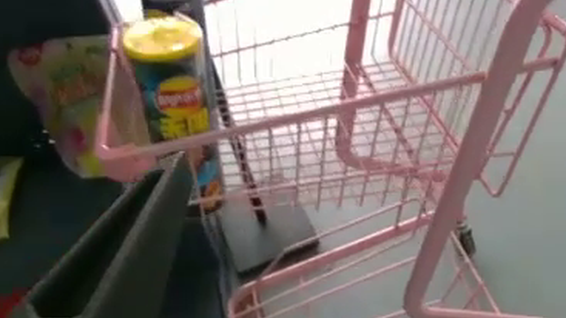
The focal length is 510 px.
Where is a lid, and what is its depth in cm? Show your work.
Pixel: (162, 39)
Endpoints: (122, 38), (201, 38)
Size in the image = 201 - 122 = 79 px
Actual size ≈ 6.5 cm
Distance from the camera = focal length * actual size / size in the image = 510 * 6.5 / 79 = 42.0 cm
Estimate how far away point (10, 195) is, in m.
0.756
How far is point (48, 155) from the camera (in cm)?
82.7
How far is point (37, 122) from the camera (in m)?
0.813
